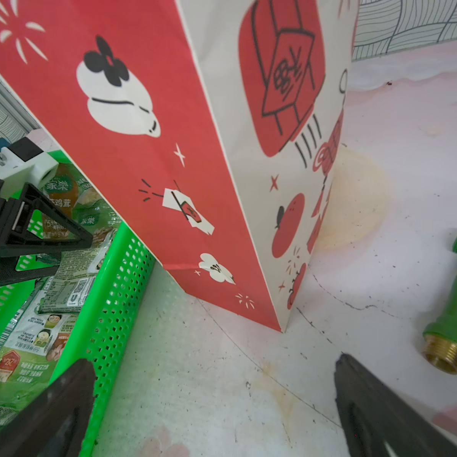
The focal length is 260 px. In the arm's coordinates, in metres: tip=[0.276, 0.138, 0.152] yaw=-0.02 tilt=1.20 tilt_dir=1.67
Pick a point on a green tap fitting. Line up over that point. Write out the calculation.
Green tap fitting: at (448, 346)
Going straight down, the gripper lands at: (267, 418)
Gap right in the picture ~ 0.124 m
Gap up in the picture ~ 0.029 m
Picture right, in the arm's axes = (cos(yaw), sin(yaw)) = (cos(-0.02), sin(-0.02)) = (1.000, -0.020)
Picture up, in the arm's axes = (-sin(yaw), cos(yaw)) = (0.020, 1.000)
Move = gap right * picture right + gap up * picture up = 0.124 * (1.000, -0.020) + 0.029 * (0.020, 1.000) = (0.125, 0.027) m
New position = tip + move = (0.276, 0.138) + (0.125, 0.027) = (0.401, 0.165) m
Distance to move = sqrt(0.125**2 + 0.027**2) = 0.128 m
Lined up before moving (within 0.02 m)? 0.128 >= 0.02, so no
